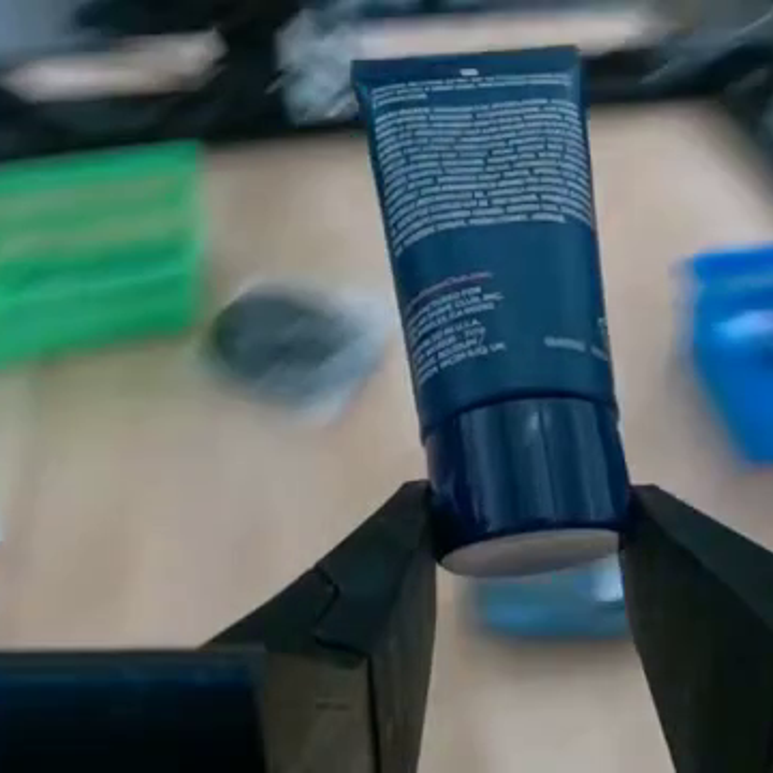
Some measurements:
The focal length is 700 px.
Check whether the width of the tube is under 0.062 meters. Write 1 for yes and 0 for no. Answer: 1
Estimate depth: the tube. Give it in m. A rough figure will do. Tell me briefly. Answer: The camera sees the tube at a depth of 0.11 meters.
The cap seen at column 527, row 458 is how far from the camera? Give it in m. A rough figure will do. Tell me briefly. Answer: The distance between the lens and the cap seen at column 527, row 458 is 0.09 meters.
